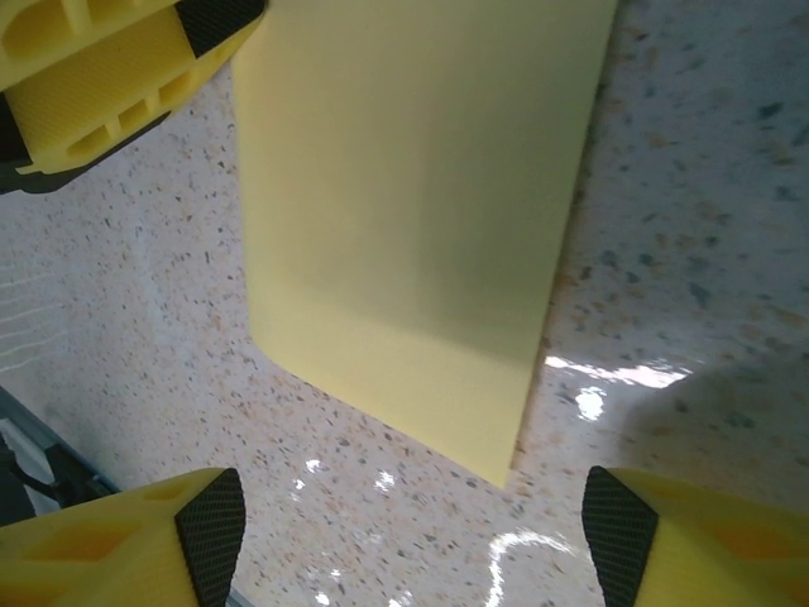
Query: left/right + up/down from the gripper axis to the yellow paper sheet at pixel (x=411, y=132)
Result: left by 0.1 centimeters, up by 6.0 centimeters
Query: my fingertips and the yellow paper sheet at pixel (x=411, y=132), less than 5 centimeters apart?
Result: nope
